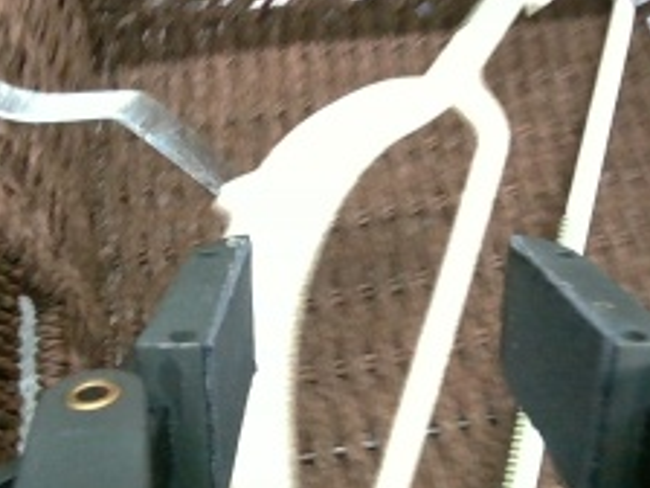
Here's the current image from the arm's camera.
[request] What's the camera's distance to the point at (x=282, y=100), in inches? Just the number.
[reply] 10.4
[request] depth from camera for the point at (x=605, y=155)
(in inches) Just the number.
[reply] 10.4
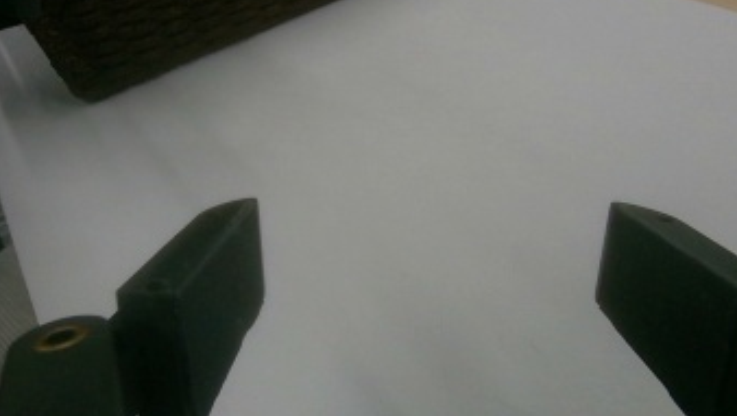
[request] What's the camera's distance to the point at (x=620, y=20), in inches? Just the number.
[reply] 14.2
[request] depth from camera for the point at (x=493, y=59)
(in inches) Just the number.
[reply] 13.3
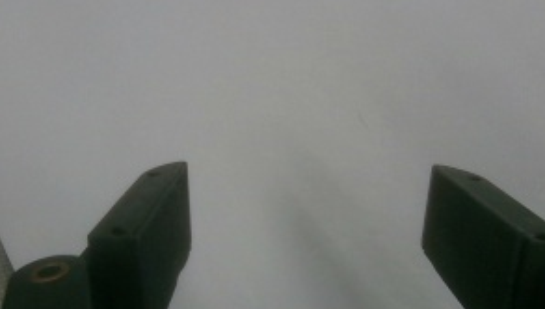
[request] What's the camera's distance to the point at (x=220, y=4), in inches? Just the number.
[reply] 8.4
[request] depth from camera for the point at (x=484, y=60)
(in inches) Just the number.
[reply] 7.5
